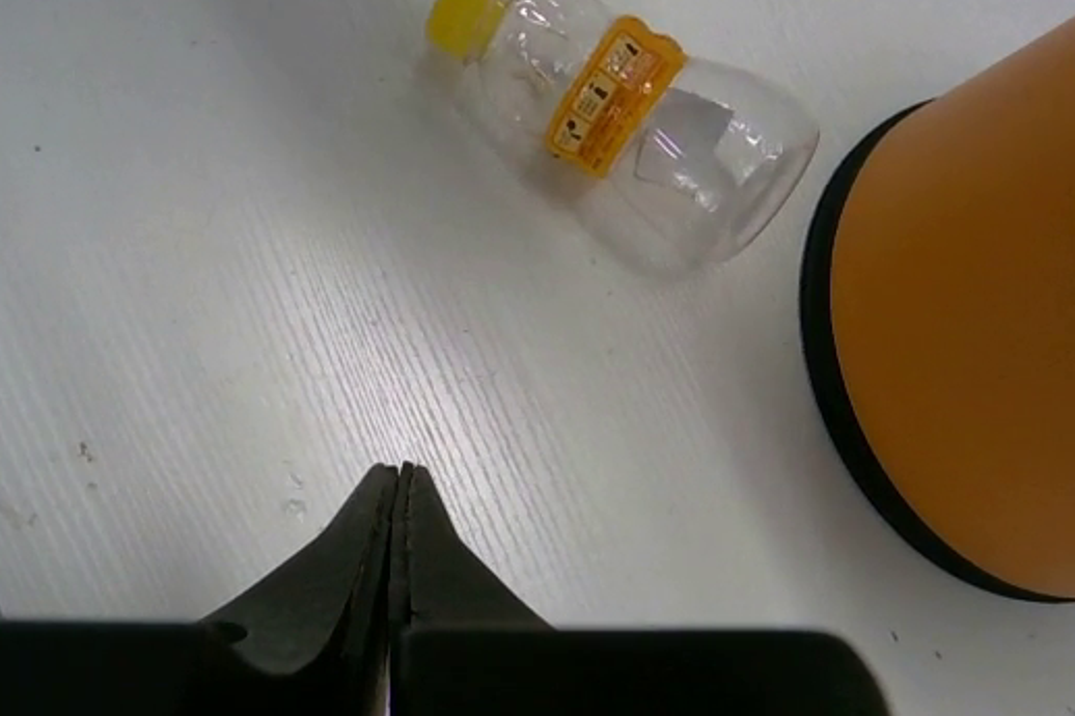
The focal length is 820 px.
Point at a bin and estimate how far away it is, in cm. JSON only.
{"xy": [995, 343], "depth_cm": 26.0}
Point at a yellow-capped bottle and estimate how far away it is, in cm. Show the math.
Position in the image: (631, 111)
Opposite edges: (560, 159), (659, 34)
Size in the image = √((659 − 560)² + (159 − 34)²) = 159 px
Real size ≈ 5.4 cm
Distance from the camera = focal length × real size / size in the image = 820 × 5.4 / 159 = 27.8 cm
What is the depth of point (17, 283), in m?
0.28
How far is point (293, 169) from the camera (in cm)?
30.5
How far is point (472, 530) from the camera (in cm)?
29.9
